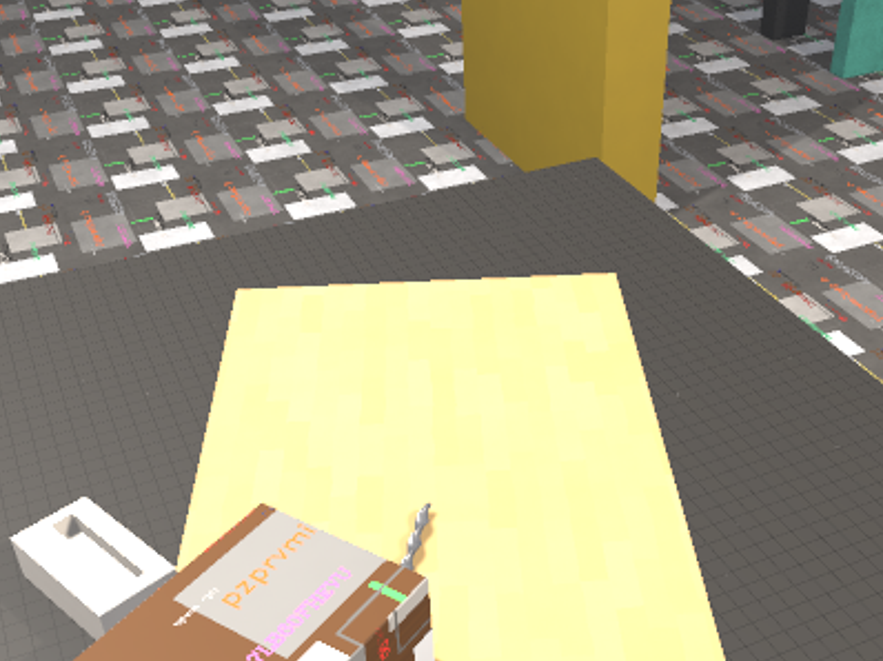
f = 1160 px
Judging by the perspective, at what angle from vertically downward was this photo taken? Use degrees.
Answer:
57 degrees.
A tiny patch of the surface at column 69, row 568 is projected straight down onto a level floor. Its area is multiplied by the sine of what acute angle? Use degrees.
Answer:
89 degrees.
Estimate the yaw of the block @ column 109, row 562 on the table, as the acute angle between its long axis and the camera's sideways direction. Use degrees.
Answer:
45 degrees.
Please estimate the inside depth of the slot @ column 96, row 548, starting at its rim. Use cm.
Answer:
1 cm.
